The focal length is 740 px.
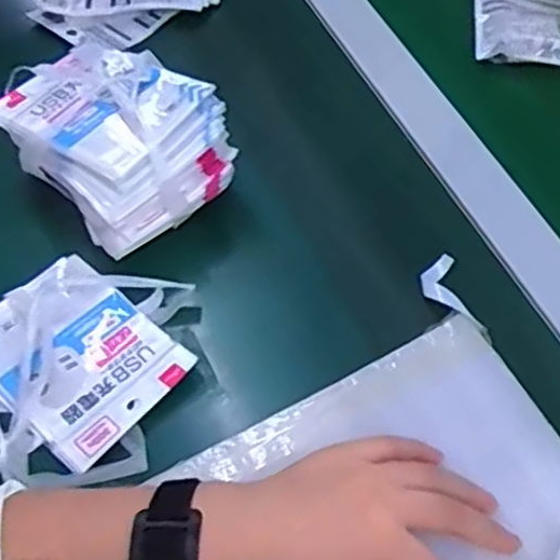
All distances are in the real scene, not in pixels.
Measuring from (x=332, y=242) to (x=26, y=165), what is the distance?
29.6 centimetres

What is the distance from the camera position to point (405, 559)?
15.58 inches

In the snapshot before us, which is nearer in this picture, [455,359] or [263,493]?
[263,493]

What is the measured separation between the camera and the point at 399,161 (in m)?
0.704

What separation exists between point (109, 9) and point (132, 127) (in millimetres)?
225

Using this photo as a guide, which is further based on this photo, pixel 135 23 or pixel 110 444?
pixel 135 23

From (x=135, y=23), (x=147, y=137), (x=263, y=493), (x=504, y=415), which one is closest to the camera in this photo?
(x=263, y=493)

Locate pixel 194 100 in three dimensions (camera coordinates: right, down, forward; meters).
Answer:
(-0.058, -0.125, 0.531)

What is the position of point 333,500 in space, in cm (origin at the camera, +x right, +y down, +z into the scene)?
(2.9, 11.8, 39.8)

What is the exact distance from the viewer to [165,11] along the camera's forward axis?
27.25 inches

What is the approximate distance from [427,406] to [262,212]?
29.6cm

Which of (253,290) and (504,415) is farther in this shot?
(253,290)

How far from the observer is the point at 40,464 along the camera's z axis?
18.97 inches

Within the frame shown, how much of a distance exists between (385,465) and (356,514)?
0.042m

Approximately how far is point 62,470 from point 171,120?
24.1cm

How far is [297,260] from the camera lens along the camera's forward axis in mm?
738

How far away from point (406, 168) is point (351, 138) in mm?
63

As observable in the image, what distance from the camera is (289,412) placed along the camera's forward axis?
480 mm

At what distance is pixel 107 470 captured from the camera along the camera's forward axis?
47.0cm

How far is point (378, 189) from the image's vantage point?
2.334 ft

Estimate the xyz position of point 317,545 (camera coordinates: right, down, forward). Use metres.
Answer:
(0.020, 0.138, 0.389)

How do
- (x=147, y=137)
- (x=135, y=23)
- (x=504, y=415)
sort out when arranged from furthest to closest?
(x=135, y=23), (x=147, y=137), (x=504, y=415)

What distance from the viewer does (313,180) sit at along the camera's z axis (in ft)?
2.325
